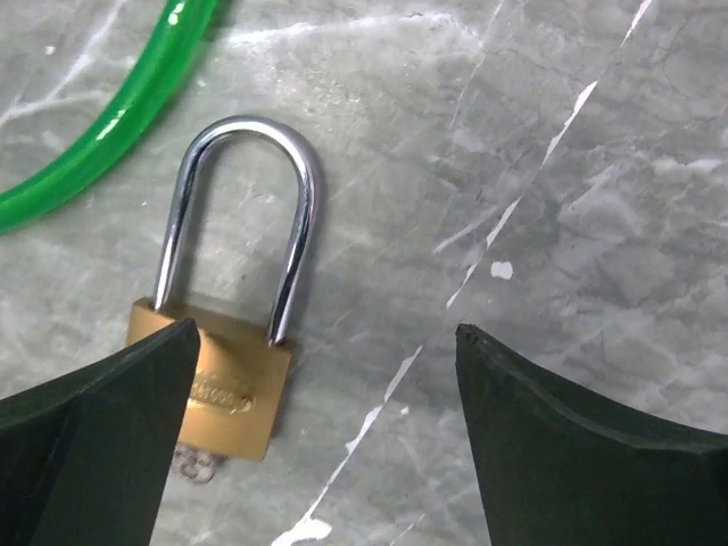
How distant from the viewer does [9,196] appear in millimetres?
161

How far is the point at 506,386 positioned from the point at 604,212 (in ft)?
0.27

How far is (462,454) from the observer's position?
182 millimetres

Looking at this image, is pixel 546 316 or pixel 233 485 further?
pixel 233 485

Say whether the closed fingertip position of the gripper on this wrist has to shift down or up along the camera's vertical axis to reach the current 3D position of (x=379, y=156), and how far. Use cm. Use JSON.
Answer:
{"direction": "up", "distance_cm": 5.5}

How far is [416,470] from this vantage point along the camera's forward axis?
0.606 feet

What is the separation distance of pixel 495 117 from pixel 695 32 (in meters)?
0.06

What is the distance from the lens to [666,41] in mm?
143

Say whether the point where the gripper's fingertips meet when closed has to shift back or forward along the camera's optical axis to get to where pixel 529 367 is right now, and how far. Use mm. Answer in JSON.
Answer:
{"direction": "back", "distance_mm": 43}

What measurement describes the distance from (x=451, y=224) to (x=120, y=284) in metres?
0.12

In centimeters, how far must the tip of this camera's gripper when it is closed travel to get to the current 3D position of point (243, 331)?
3.5

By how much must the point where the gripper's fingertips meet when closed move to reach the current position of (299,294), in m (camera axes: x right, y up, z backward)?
(-0.010, 0.011, -0.022)

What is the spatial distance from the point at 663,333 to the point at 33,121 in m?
0.22

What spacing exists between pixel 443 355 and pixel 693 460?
124 mm

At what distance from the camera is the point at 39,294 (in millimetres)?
178

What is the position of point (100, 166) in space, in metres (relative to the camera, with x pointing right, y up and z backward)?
(-0.086, 0.035, -0.157)

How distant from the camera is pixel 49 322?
18.1 centimetres

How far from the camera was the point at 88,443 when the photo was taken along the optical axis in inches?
3.35

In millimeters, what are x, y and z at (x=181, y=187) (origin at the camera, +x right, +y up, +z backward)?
(-61, 28, -160)

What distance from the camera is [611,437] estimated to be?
0.07m

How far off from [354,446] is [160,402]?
87 mm

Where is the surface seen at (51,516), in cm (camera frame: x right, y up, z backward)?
(-4.9, -3.8, -7.5)

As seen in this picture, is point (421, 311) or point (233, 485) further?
point (233, 485)

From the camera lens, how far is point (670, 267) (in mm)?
159

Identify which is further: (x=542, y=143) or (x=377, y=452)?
(x=377, y=452)
